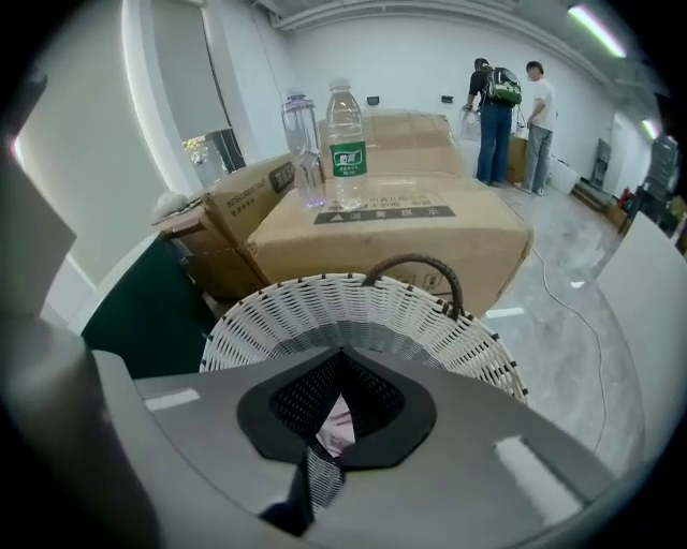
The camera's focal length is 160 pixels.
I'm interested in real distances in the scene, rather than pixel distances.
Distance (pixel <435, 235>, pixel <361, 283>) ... 13 cm.
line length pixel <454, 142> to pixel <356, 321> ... 61 cm.
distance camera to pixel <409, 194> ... 31 cm.
